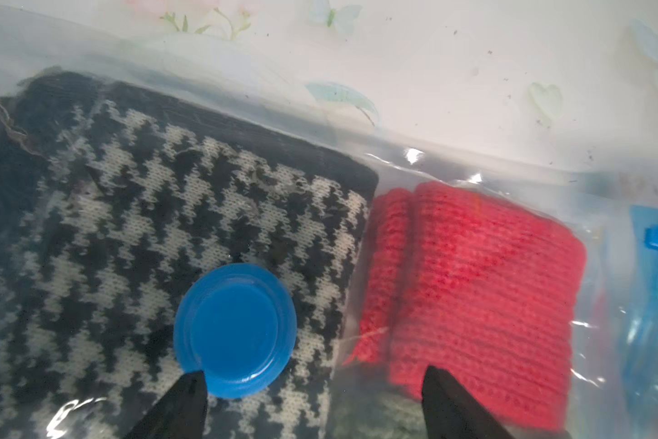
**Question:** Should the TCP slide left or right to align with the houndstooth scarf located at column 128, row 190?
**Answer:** left

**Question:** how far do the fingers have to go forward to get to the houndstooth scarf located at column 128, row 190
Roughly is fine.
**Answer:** approx. 6 centimeters

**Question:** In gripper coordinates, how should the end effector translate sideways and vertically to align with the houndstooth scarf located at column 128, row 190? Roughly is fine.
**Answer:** left 8 centimeters, then up 3 centimeters

